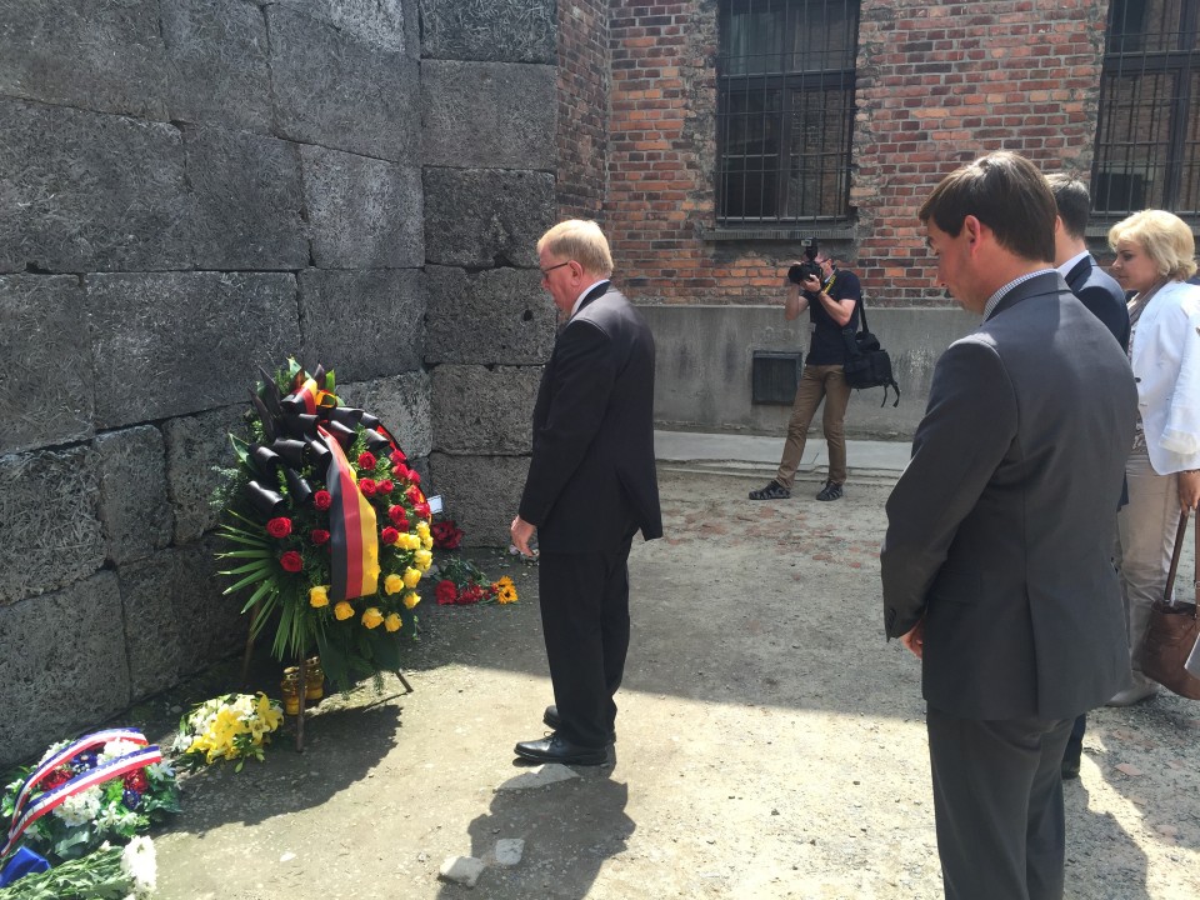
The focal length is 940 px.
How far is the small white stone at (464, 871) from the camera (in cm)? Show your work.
Edges: (441, 865), (482, 874)
True span ~ 13.0 cm
Apparent span = sqrt((482 - 441)**2 + (874 - 865)**2) = 42 px
Depth = focal length * true span / apparent span = 940 * 13.0 / 42 = 291.0 cm
